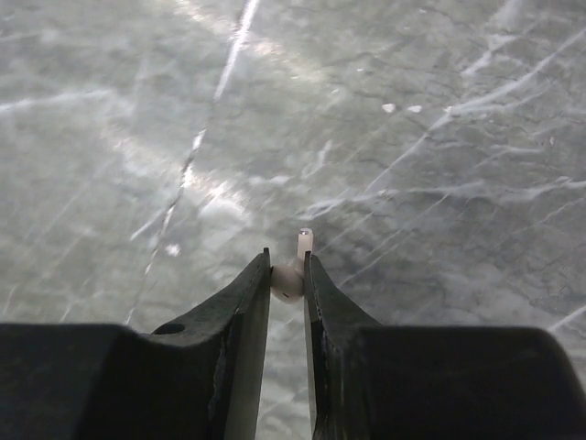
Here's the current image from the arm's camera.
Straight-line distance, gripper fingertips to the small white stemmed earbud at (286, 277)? 1.5 centimetres
